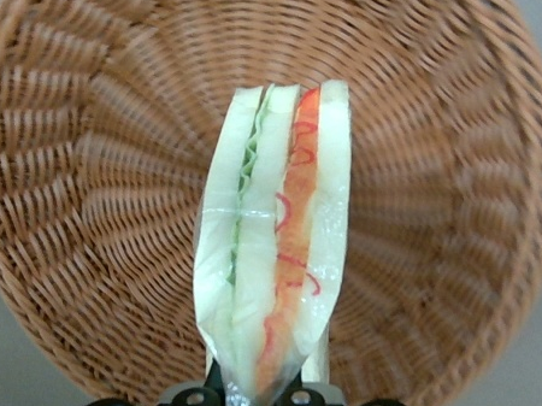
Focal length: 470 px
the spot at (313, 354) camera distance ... 5.2 inches.
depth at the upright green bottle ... Upright green bottle not found.
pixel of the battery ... No battery in this image.
